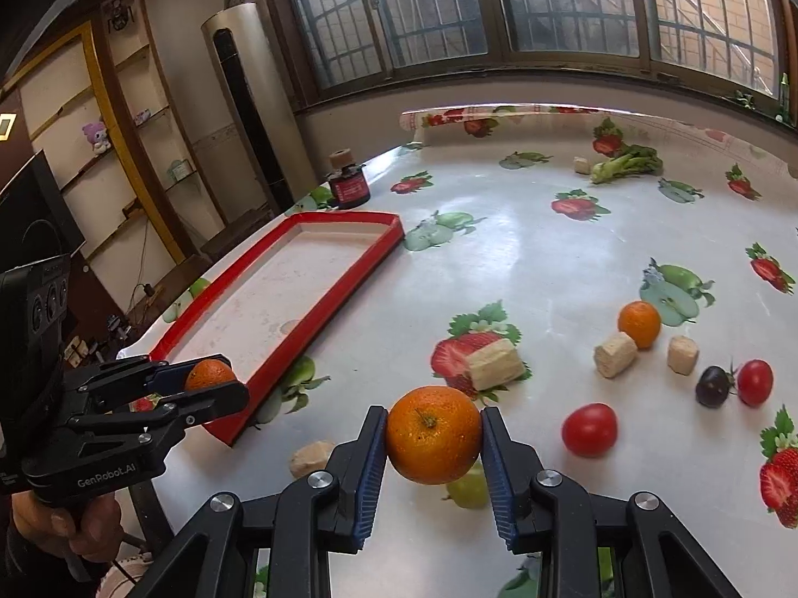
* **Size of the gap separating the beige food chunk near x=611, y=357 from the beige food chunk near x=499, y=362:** 0.051 m
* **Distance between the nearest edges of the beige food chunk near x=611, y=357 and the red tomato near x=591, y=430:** 0.036 m
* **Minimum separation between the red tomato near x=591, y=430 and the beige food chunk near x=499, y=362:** 0.048 m
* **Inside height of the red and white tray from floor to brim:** 0.027 m
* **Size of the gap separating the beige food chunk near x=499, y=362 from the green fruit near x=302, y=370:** 0.133 m
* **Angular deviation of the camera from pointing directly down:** 51 deg
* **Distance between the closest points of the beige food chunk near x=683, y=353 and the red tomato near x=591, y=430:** 0.075 m
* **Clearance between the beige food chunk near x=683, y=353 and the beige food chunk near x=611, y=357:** 0.028 m
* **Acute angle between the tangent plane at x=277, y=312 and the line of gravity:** 89 deg
